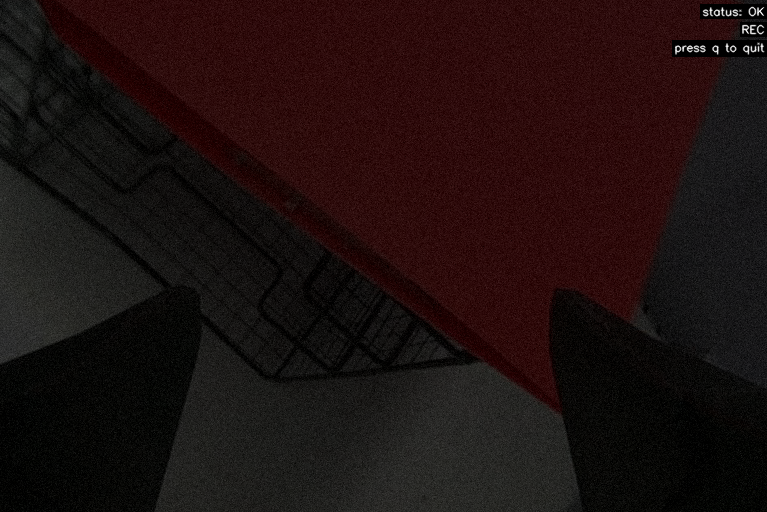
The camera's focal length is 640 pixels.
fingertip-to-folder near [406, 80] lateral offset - 9 millimetres right
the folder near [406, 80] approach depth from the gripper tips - 124 millimetres
